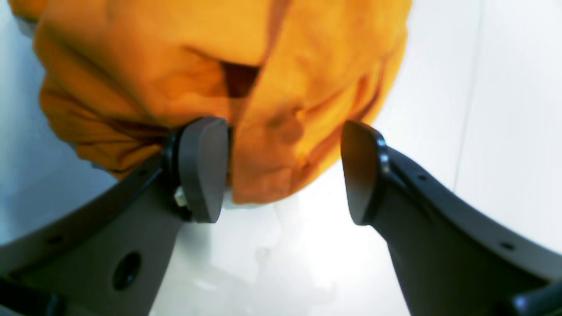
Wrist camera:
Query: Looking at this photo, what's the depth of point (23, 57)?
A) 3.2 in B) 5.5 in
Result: B
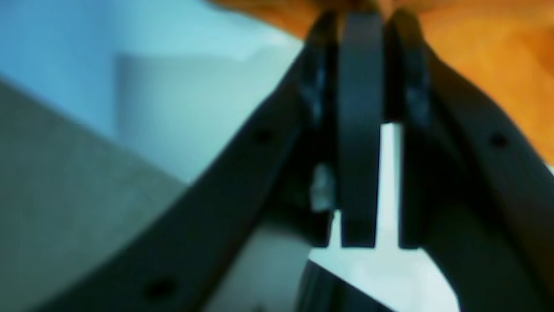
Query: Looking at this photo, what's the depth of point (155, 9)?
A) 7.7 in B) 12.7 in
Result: A
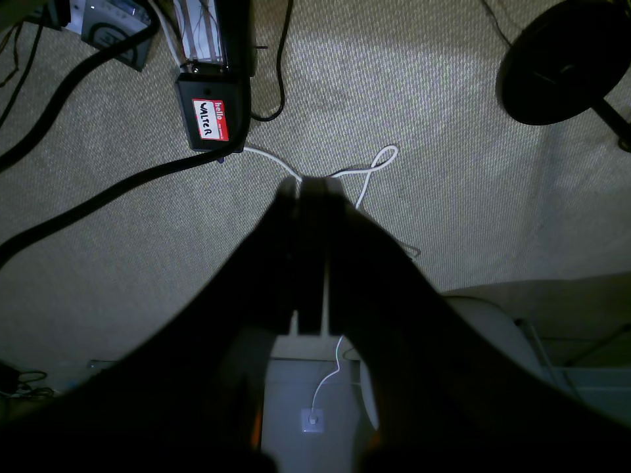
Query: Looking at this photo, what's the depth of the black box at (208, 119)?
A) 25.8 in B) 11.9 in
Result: A
